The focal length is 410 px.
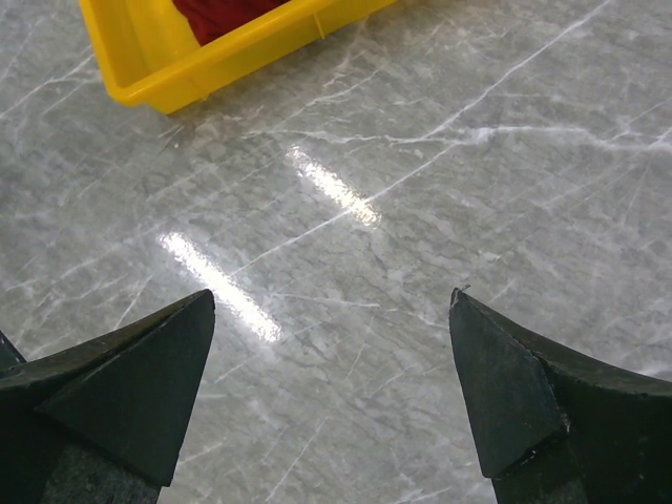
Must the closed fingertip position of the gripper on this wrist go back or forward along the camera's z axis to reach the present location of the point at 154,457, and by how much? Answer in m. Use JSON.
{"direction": "back", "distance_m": 0.045}

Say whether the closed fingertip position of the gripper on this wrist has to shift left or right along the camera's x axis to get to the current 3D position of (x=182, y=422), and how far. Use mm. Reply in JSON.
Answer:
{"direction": "left", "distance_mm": 42}

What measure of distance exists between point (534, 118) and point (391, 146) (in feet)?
0.398

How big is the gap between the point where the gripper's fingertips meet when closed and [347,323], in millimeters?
203

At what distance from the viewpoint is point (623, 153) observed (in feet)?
1.072

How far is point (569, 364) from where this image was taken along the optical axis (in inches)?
3.21

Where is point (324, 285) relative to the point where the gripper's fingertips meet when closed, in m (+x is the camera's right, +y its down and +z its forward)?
(-0.011, 0.012, 0.206)

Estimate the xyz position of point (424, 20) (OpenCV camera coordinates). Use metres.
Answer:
(0.073, -0.207, 0.370)

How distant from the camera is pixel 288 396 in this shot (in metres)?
0.349

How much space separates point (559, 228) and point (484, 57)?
161mm

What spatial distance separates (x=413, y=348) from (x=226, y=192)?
0.217 m

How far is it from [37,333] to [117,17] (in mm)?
317

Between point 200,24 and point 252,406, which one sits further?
point 200,24

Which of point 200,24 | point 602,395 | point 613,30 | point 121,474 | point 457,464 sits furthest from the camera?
point 200,24

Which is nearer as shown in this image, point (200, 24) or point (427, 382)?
point (427, 382)

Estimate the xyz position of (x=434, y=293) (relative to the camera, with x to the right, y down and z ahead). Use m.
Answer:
(0.074, 0.036, 0.338)

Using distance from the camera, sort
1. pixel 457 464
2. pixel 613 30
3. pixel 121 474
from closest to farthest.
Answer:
pixel 121 474 < pixel 457 464 < pixel 613 30

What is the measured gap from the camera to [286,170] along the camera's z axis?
1.228ft

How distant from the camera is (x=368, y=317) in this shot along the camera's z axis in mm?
345

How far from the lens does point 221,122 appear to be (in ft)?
1.286

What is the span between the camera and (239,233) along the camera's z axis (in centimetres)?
37.4

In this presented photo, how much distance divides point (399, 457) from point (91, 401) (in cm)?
29.8

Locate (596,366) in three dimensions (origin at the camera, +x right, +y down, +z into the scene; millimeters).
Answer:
(50, 23, 81)

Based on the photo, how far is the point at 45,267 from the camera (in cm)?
40.7

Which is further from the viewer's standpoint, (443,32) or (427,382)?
(443,32)

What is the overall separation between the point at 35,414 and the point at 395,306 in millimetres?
293

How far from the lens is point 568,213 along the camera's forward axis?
328 mm
